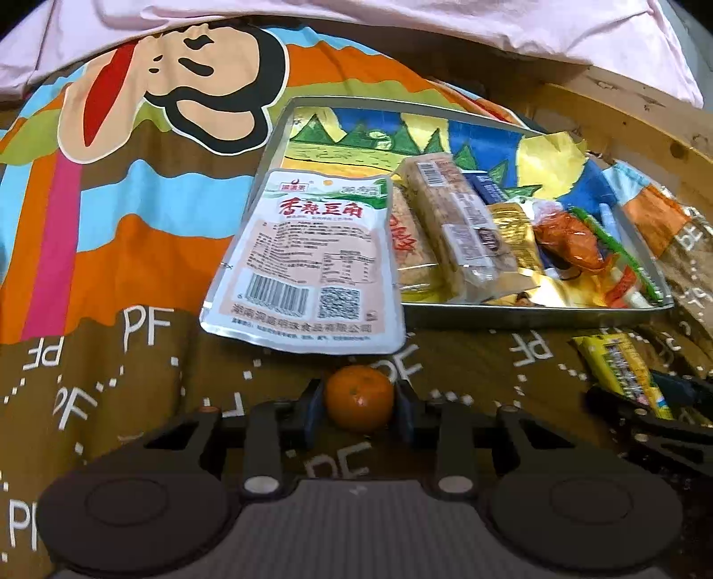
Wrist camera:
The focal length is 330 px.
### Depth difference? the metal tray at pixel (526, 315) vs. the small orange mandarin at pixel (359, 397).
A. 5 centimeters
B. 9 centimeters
A

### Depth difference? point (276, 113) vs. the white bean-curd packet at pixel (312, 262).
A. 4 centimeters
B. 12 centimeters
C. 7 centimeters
B

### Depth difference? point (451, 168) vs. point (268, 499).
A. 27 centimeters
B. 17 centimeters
B

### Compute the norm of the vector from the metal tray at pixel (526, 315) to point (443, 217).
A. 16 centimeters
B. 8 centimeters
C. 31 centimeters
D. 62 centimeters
B

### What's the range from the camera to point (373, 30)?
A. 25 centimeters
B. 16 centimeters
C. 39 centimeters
C

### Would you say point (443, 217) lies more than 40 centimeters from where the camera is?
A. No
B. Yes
A

